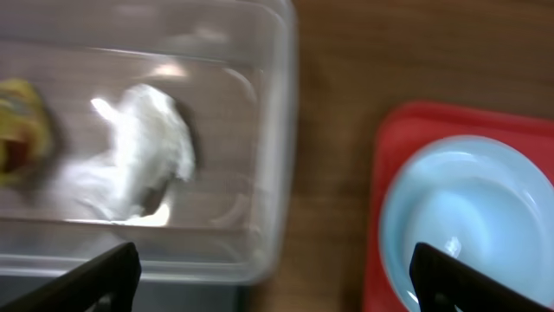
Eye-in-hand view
Moving the blue bowl located at <470, 199> which way, left or right, would make it more off-centre in the picture?
a. left
b. right
b.

Hit the blue bowl located at <470, 199> from its right side, as seen in the image: would it move toward the picture's middle?
a. yes
b. no
a.

